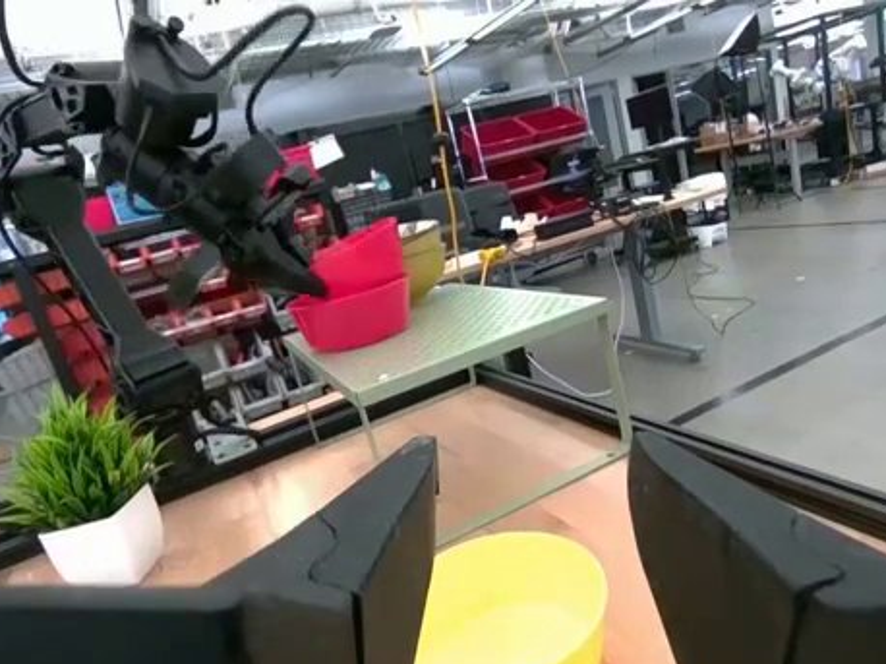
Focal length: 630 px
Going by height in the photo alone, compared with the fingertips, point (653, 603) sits lower.
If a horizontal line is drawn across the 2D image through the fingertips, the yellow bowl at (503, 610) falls below it.
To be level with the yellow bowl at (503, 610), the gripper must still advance 0.194 metres.
